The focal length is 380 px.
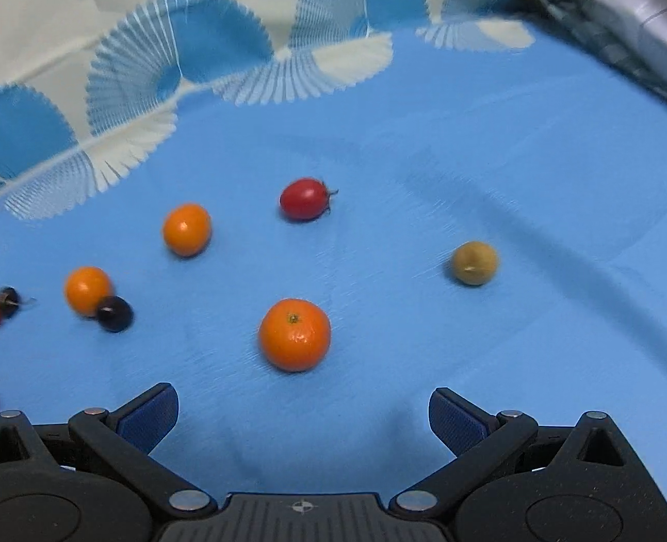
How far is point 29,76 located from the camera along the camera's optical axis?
0.332 meters

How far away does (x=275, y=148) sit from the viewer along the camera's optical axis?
1.110 feet

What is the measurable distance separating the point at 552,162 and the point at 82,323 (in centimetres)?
40.3

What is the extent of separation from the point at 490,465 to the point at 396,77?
43.7 centimetres

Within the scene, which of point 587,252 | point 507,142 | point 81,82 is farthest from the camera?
point 81,82

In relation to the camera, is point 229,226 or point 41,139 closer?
point 229,226

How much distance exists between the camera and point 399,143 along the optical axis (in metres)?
0.320

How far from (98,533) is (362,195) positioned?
10.48 inches

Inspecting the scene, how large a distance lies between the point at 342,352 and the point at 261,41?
0.457m

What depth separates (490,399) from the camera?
0.175 metres

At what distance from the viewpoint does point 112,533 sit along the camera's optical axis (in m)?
0.040

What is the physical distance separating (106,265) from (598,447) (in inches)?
12.69

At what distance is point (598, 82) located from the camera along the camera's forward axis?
40.5 cm

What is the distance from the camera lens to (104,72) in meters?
0.386

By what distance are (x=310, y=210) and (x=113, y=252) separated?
0.166 m

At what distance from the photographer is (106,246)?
0.939 ft

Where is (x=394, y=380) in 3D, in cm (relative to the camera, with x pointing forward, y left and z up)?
(18.9, -3.2, -5.5)

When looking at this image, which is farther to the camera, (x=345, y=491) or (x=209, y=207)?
(x=209, y=207)

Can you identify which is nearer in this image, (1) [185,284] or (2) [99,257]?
(1) [185,284]

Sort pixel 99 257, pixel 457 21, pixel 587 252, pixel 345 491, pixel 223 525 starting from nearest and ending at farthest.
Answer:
pixel 223 525
pixel 345 491
pixel 587 252
pixel 99 257
pixel 457 21

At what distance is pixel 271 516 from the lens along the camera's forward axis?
0.166 ft

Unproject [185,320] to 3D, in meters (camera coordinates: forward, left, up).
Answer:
(0.229, 0.092, -0.031)

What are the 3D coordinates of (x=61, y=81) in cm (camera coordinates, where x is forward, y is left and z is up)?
(36.1, 34.1, 25.4)
